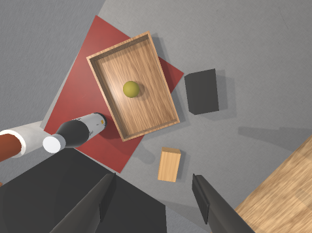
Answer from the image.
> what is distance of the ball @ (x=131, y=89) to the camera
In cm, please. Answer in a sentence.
In camera coordinates, the ball @ (x=131, y=89) has a depth of 32.6 centimetres.
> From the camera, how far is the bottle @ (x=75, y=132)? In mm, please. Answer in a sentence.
The bottle @ (x=75, y=132) sits 254 millimetres from the camera.
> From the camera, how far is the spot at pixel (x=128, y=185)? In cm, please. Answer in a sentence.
The spot at pixel (x=128, y=185) is at a depth of 77.3 centimetres.
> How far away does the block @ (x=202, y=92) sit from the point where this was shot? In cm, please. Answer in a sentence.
From the viewpoint of this photo, the block @ (x=202, y=92) is 31.0 centimetres away.
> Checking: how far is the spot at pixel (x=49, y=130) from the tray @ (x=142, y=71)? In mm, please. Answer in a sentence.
The real-world distance between the spot at pixel (x=49, y=130) and the tray @ (x=142, y=71) is approximately 330 millimetres.
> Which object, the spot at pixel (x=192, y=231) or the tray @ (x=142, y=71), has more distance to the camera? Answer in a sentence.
Of the spot at pixel (x=192, y=231) and the tray @ (x=142, y=71), the one farther from the camera is the spot at pixel (x=192, y=231).
